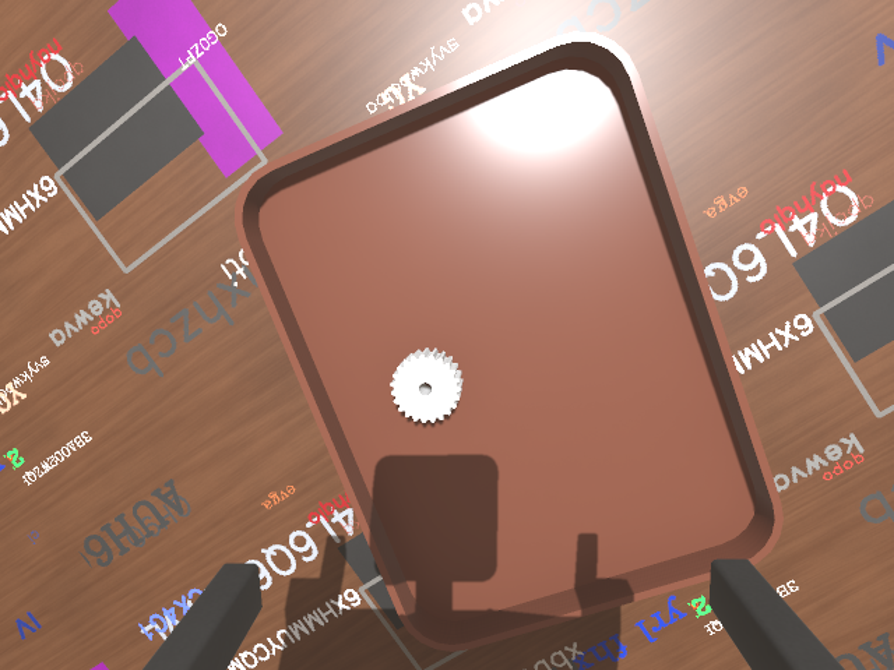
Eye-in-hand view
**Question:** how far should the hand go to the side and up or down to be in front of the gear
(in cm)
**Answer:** Left 2.3 centimetres / up 1.1 centimetres.

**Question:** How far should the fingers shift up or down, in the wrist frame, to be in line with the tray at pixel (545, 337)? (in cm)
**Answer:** Up 3.3 centimetres.

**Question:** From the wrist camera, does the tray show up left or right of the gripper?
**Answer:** Right.

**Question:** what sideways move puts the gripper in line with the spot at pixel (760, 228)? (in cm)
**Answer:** Right 11.6 centimetres.

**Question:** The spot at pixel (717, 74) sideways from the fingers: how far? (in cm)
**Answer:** Right 9.5 centimetres.

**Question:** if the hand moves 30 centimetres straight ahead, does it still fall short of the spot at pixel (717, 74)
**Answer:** No.

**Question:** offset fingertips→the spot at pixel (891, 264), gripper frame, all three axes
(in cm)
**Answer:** Right 16.9 centimetres / up 6.5 centimetres / forward 12.3 centimetres.

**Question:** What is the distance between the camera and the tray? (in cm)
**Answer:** 23.5 centimetres.

